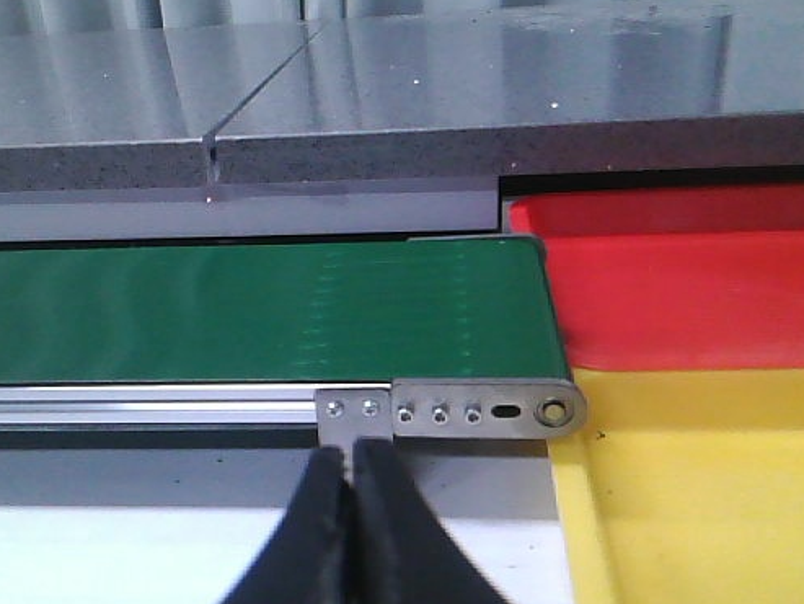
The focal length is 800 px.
### I'm aiming for the yellow tray at (713, 488): left or right from here?
Right

### Depth estimate for the yellow tray at (713, 488), please. No need to be exact.
14 in

